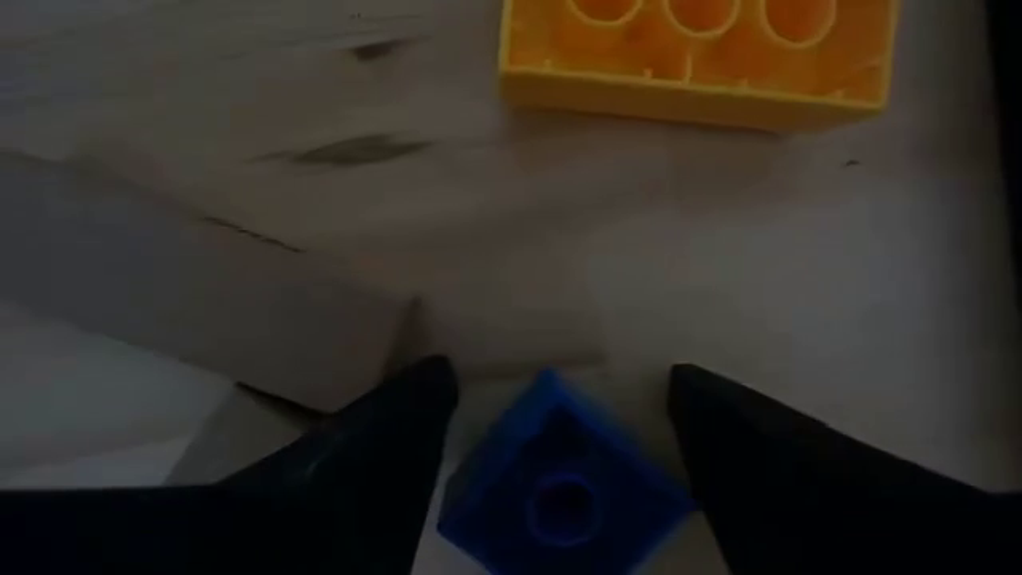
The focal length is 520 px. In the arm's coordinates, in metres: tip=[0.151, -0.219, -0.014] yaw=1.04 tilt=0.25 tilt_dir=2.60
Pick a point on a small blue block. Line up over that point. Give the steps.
Small blue block: pixel (562, 505)
Spot straight below the gripper: (565, 378)
Error right in the picture ≈ -0.001 m
Error up in the picture ≈ -0.018 m
Picture right, in the arm's axes = (cos(yaw), sin(yaw)) = (cos(1.04), sin(1.04)) = (0.506, 0.862)
Picture up, in the arm's axes = (-sin(yaw), cos(yaw)) = (-0.862, 0.506)
Move = error right · picture right + error up · picture up = -0.001 · (0.506, 0.862) + (-0.018) · (-0.862, 0.506) = (0.015, -0.010) m
Goal = tip + move = (0.151, -0.219) + (0.015, -0.010) = (0.166, -0.229) m
Distance to move = √(0.015² + (-0.010)²) = 0.018 m
Lined up before the move (within 0.02 m)? 0.018 < 0.02, so yes
